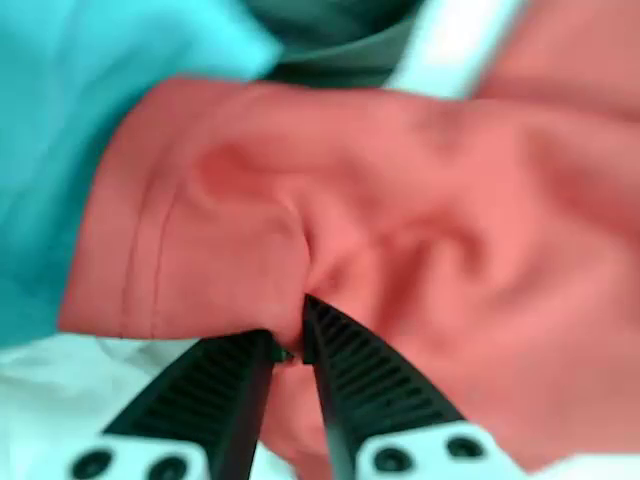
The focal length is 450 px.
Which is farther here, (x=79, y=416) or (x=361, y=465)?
(x=79, y=416)

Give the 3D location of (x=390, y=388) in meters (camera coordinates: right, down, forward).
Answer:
(0.014, 0.030, 0.092)

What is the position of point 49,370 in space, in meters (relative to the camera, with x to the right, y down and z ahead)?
(-0.095, 0.046, 0.159)

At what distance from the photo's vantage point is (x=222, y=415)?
0.280 ft

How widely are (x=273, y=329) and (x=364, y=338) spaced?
2.5cm

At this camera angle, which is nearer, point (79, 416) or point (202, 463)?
point (202, 463)

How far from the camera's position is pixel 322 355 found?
0.103 metres

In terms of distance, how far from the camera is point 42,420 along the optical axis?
6.47 inches

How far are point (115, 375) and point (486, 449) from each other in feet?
0.440

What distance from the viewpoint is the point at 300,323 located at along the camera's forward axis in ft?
0.404

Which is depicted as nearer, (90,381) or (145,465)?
(145,465)

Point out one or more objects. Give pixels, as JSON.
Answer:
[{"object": "red shirt", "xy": [400, 200]}, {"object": "teal cloth", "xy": [101, 100]}]

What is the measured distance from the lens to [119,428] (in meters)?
0.081

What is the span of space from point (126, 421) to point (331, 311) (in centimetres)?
5.5

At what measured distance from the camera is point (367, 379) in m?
0.094

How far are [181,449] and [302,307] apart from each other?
0.188 feet

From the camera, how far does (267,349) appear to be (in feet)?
0.370

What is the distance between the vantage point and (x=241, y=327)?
0.117 metres
